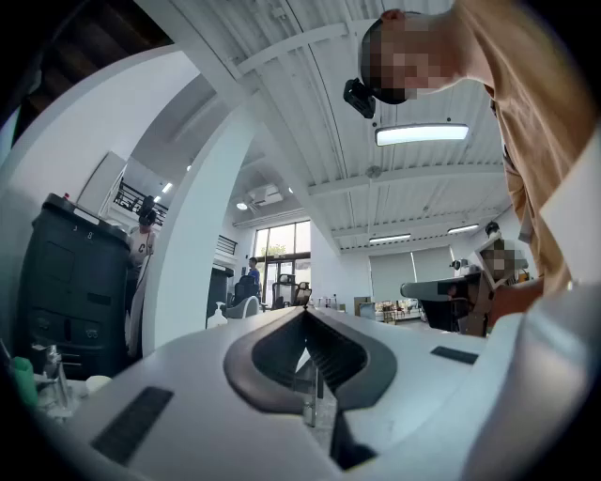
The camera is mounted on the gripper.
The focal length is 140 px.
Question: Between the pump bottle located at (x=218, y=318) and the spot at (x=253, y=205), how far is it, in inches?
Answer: Looks like 254in.

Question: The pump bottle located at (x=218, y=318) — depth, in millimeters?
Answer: Depth: 629mm.

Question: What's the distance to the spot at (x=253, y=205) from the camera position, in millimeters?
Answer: Close to 6455mm.

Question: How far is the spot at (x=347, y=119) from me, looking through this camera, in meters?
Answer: I'd say 1.25m.

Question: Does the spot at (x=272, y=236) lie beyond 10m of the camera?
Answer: no

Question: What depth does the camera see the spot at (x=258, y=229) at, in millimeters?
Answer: It's about 7167mm away.

